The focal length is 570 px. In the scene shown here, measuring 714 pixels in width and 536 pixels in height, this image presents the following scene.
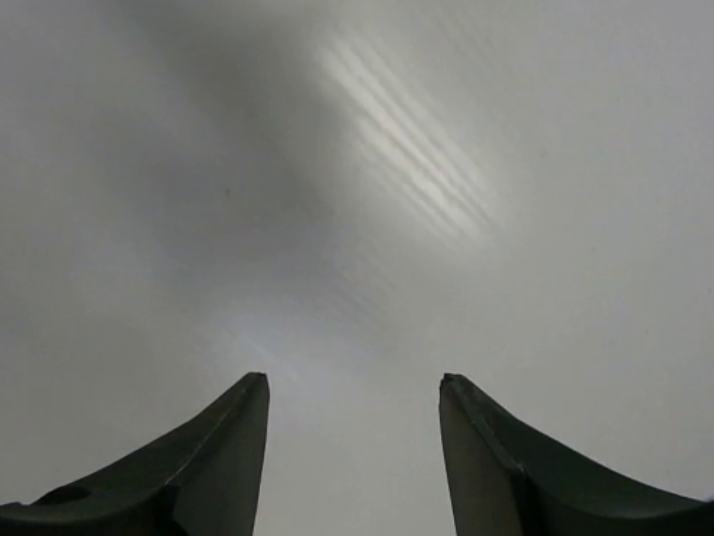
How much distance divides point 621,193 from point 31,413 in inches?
10.78

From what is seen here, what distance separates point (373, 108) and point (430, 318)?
94 millimetres

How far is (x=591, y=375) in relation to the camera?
0.276m

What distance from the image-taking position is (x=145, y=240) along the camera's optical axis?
0.227 metres

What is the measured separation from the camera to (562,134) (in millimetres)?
233

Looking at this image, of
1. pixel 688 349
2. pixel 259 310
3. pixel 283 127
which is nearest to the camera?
pixel 283 127

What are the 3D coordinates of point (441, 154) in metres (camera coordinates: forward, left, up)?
(0.230, -0.034, 0.045)

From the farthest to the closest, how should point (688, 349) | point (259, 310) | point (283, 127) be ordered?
1. point (688, 349)
2. point (259, 310)
3. point (283, 127)

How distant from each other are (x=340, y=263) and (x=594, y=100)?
0.398 ft

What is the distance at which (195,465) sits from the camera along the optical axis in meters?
0.085

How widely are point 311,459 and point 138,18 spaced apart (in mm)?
200

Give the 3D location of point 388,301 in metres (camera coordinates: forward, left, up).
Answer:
(0.249, -0.014, -0.015)

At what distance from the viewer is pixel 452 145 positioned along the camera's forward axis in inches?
9.02

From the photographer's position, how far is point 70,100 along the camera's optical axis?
20.7 cm

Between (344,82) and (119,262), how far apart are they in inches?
4.44

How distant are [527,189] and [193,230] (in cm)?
13.7

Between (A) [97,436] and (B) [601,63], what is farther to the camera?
(A) [97,436]

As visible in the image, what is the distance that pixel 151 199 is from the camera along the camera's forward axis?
222mm

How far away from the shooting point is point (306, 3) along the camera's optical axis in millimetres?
206

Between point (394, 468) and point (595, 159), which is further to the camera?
point (394, 468)

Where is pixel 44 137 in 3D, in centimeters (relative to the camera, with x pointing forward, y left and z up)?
(21.0, 11.4, 4.7)

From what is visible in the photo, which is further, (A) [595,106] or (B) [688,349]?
(B) [688,349]

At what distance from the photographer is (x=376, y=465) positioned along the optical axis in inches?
11.00
